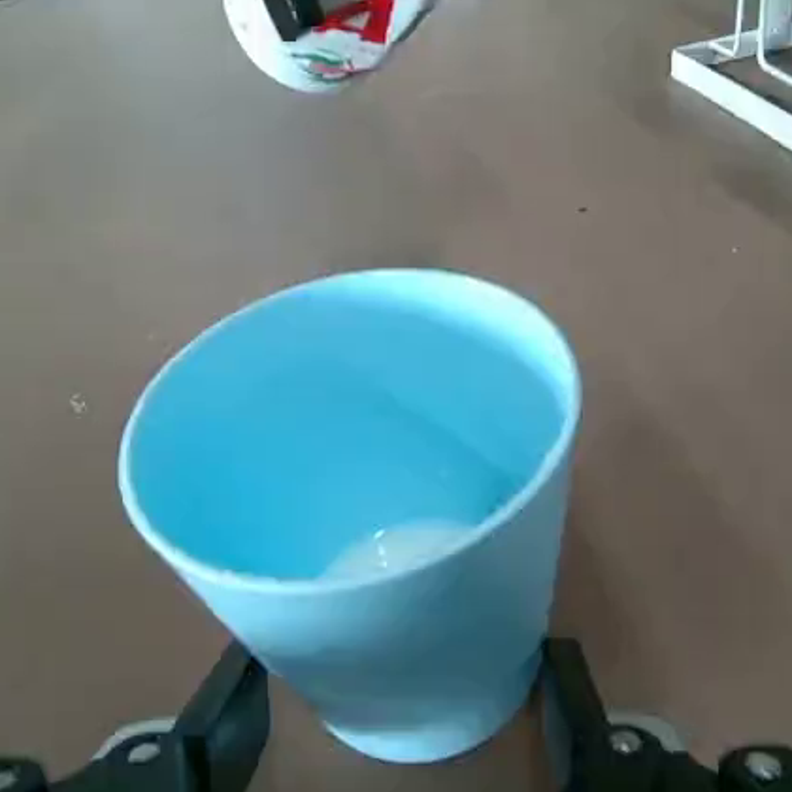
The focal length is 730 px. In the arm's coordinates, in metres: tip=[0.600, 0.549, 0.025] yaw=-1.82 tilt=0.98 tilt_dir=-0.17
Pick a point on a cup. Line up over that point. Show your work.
Cup: pixel (353, 517)
Where the gripper would land: (421, 699)
Offset right in the picture ≈ -0.012 m
Offset up in the picture ≈ 0.031 m
Picture right, in the arm's axes = (cos(yaw), sin(yaw)) = (cos(-1.82), sin(-1.82)) = (-0.247, -0.969)
Picture up, in the arm's axes = (-sin(yaw), cos(yaw)) = (0.969, -0.247)
Move = offset right · picture right + offset up · picture up = -0.012 · (-0.247, -0.969) + 0.031 · (0.969, -0.247) = (0.033, 0.004) m
New position = tip + move = (0.600, 0.549) + (0.033, 0.004) = (0.633, 0.553) m
Distance to move = √(0.033² + 0.004²) = 0.033 m
Lined up before the move (within 0.02 m)? 0.033 ≥ 0.02, so no
